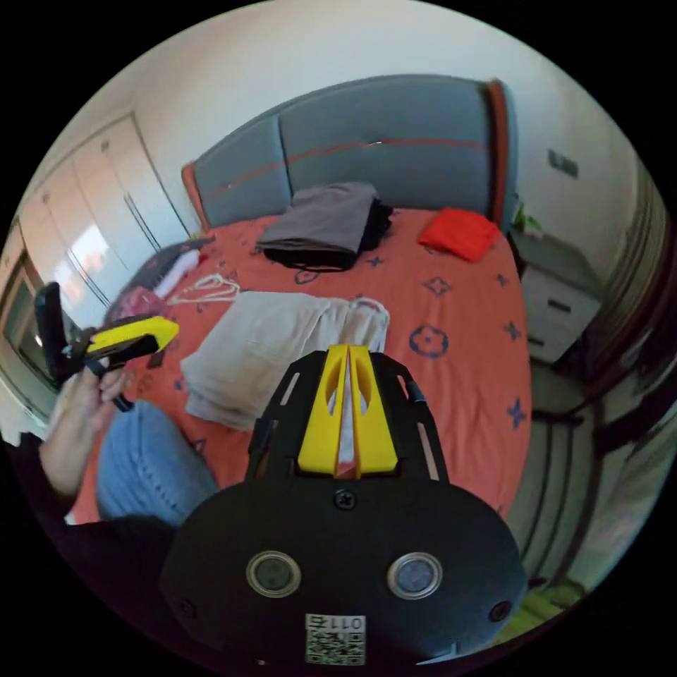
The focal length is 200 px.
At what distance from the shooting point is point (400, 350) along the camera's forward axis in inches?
12.86

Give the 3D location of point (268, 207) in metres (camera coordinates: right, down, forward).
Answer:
(-0.406, -0.786, 0.921)

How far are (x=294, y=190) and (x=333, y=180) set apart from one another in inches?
8.94

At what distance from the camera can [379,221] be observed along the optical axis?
504 mm

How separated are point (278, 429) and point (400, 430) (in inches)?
1.80

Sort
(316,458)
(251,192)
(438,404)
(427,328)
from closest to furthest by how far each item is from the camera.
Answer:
(316,458) < (438,404) < (427,328) < (251,192)

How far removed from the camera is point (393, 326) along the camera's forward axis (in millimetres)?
359

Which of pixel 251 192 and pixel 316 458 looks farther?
pixel 251 192

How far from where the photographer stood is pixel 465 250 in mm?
428

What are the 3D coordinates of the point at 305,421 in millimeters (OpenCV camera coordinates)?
(-13, 29, 72)

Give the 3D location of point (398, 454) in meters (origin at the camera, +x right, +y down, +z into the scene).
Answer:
(0.020, 0.037, 0.061)

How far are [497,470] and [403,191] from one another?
90.0cm

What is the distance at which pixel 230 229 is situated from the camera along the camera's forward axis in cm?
101.6

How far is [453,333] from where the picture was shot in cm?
32.3

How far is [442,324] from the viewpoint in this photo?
340 mm

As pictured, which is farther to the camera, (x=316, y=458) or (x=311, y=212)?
(x=311, y=212)

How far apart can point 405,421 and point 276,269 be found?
59.8 cm

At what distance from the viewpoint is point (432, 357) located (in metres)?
0.31

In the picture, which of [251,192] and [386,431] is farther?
[251,192]

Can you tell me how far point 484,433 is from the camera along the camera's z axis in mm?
222

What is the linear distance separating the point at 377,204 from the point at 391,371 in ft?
1.92

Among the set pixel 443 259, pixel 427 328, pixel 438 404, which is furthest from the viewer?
pixel 443 259

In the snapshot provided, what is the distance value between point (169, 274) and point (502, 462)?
49.29 inches
